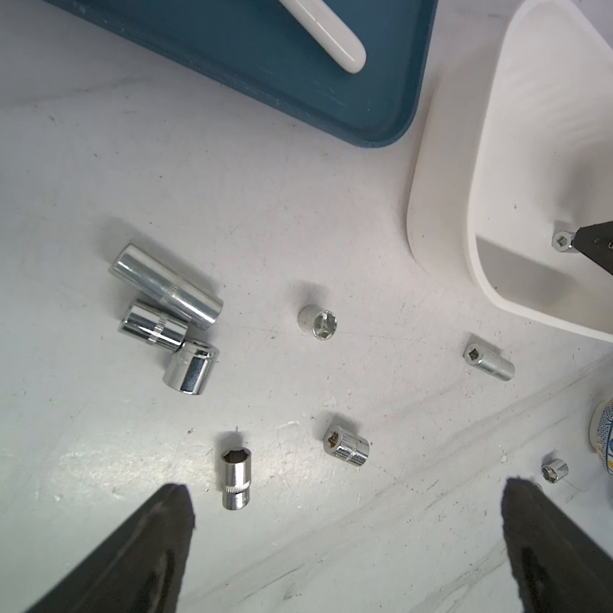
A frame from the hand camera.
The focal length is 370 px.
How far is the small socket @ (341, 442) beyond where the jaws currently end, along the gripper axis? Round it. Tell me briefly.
About 10 cm along the axis.
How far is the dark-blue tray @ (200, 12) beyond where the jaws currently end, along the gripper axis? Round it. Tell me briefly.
About 14 cm along the axis.
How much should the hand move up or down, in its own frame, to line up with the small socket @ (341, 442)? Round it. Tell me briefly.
The gripper should go 9 cm down.
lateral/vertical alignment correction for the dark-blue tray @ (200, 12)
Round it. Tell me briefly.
Shift 6 cm to the left and 12 cm up.
